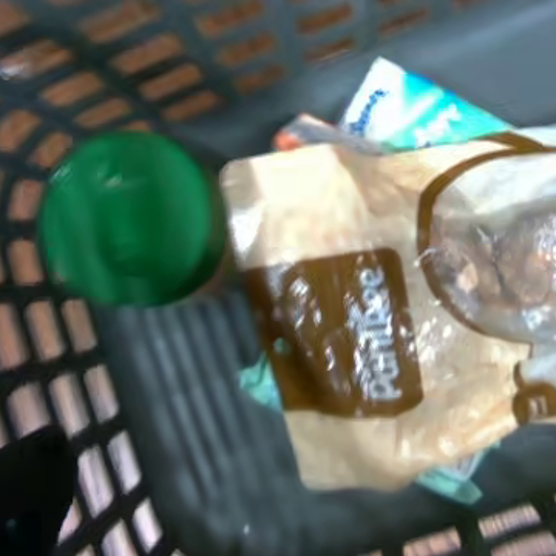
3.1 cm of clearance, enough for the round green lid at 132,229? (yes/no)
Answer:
no
